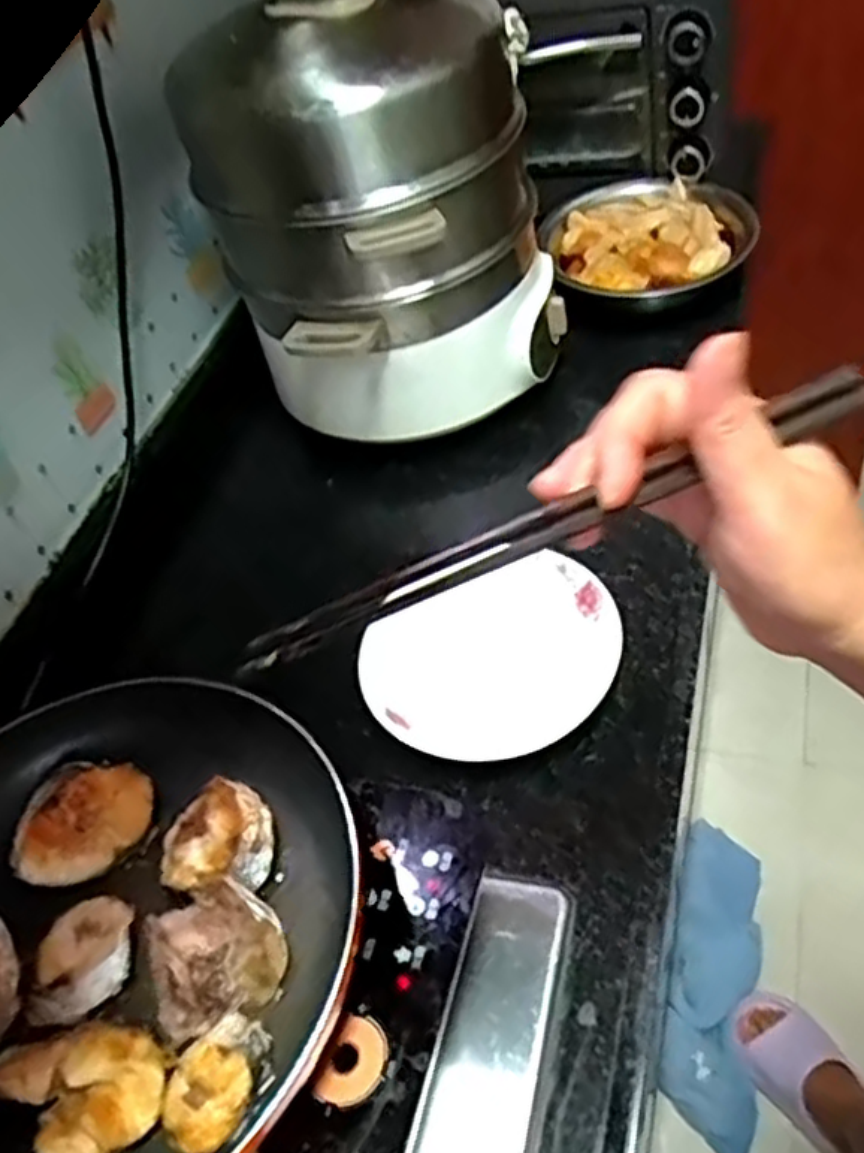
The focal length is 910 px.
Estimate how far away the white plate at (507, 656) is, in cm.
68.9
